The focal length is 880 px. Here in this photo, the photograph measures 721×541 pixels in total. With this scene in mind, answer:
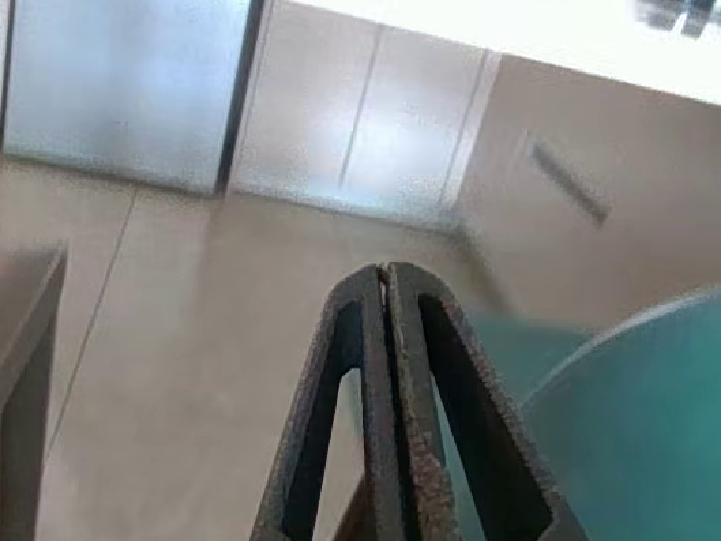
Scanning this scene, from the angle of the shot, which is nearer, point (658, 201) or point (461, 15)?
point (461, 15)

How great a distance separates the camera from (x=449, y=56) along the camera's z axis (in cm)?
244.7

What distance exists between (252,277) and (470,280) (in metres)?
0.610

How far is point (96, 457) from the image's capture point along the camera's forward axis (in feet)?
4.449

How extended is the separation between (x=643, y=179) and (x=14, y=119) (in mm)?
1632

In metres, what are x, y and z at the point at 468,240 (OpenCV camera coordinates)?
(0.300, -0.081, 2.477)

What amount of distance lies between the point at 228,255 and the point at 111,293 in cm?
38.2

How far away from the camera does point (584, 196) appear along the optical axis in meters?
1.797

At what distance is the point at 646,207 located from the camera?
5.076ft

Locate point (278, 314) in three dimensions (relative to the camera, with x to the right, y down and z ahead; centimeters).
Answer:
(-18.0, 9.8, 193.5)

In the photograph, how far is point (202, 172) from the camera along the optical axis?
2452 millimetres

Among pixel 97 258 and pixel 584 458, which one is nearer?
pixel 584 458

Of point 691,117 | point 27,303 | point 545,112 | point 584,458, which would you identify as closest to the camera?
point 584,458

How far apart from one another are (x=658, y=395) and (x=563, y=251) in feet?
5.126

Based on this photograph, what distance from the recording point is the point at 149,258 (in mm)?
2025

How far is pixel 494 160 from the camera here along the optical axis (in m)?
2.376

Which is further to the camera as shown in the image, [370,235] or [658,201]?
[370,235]

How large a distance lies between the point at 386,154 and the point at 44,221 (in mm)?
985

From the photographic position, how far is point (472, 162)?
100.51 inches

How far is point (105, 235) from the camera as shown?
2.074m

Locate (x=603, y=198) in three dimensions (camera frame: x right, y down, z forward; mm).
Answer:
(465, -136, 1716)

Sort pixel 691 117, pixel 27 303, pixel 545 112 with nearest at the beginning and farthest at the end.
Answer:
1. pixel 27 303
2. pixel 691 117
3. pixel 545 112

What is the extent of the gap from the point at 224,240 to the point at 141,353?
60.1cm
